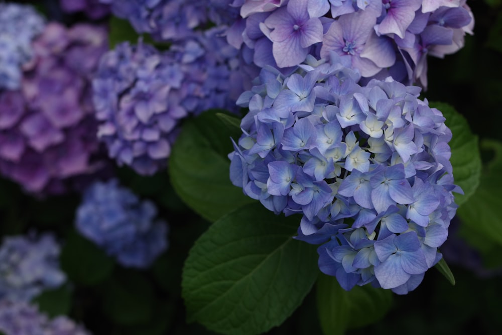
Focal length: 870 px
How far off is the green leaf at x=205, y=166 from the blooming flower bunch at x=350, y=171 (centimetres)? 19.0
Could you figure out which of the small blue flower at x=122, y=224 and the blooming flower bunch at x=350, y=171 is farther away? small blue flower
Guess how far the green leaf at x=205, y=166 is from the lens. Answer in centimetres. 68.0
